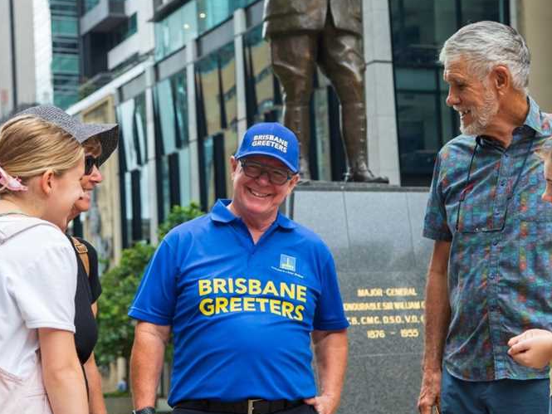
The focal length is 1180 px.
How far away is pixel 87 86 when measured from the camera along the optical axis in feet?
221

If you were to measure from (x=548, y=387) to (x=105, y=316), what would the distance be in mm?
33673

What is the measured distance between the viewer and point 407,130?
114ft

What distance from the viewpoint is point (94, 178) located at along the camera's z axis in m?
4.54

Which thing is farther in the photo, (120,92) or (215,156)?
(120,92)

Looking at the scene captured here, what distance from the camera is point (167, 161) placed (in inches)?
1973

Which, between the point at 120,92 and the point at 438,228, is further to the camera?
the point at 120,92

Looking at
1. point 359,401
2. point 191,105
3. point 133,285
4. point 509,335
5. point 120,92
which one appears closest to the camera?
point 509,335

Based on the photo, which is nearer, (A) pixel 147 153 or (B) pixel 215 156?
(B) pixel 215 156

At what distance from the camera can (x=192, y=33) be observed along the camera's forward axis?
4749 centimetres

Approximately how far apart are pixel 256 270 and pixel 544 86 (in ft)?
110

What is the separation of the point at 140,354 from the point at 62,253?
85 centimetres

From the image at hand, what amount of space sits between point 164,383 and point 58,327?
141ft

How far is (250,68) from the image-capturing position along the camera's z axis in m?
41.0

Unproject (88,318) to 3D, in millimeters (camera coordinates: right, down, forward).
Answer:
(-587, 348, 3712)

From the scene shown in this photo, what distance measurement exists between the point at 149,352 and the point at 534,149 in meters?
1.56

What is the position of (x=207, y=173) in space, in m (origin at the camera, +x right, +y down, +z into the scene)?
(-2.61, -1.27, 45.49)

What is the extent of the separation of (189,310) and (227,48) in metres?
39.6

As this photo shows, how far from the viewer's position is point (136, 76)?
179ft

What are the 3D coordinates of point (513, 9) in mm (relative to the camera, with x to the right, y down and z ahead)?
(7423, -6178, 36942)

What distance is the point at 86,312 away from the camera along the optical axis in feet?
12.2

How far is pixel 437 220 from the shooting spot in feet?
14.8

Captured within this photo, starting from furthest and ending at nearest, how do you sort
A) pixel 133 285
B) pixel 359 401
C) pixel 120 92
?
pixel 120 92 > pixel 133 285 > pixel 359 401
